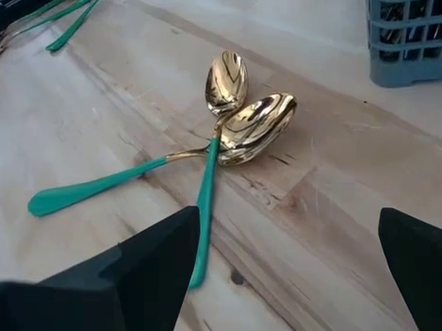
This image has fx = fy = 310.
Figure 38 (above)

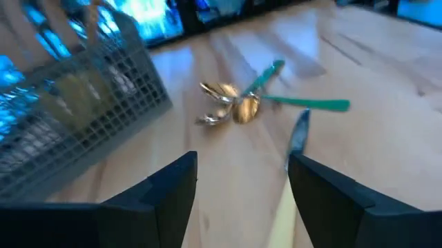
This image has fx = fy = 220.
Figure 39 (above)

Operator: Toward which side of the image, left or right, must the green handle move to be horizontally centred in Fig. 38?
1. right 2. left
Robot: 1.
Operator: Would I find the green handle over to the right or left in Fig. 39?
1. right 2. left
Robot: 1.
